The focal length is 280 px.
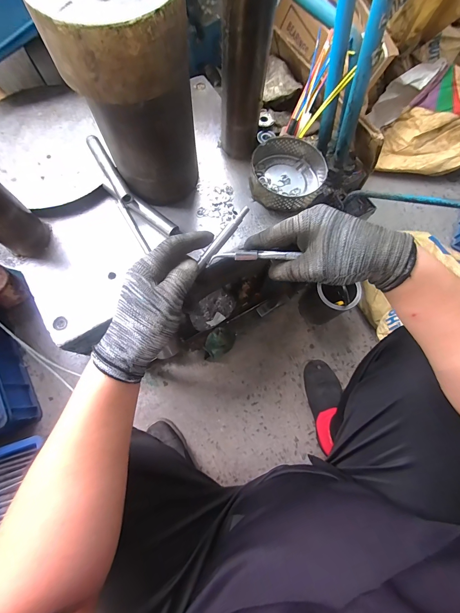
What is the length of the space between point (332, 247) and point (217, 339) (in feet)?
1.925

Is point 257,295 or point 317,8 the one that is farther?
point 257,295

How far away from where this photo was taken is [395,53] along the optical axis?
79.3 centimetres

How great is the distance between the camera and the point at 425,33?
0.873m

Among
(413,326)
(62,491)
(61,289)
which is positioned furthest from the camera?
(61,289)

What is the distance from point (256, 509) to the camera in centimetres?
36.9

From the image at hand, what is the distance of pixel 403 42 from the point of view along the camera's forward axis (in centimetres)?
87.5

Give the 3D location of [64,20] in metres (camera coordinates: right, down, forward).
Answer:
(-0.139, -0.241, 0.234)

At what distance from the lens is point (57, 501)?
0.802 ft

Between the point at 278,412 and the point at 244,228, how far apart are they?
572 mm

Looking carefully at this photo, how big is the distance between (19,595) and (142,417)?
0.577m

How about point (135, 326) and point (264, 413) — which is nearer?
point (135, 326)

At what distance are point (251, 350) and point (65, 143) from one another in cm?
66.1

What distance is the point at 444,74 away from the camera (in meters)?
0.908

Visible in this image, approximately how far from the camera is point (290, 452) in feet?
2.578

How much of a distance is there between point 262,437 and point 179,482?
0.427 m

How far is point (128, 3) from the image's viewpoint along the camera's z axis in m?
0.242

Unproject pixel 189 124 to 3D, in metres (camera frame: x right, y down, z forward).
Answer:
(-0.059, -0.265, 0.405)

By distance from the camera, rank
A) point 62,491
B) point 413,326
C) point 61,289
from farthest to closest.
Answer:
point 61,289, point 413,326, point 62,491

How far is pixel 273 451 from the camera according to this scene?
2.573ft

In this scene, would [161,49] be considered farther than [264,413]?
No

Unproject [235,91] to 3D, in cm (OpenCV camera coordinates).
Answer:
(0.8, -32.1, 41.4)

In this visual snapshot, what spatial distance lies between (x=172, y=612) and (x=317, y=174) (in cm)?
65.5
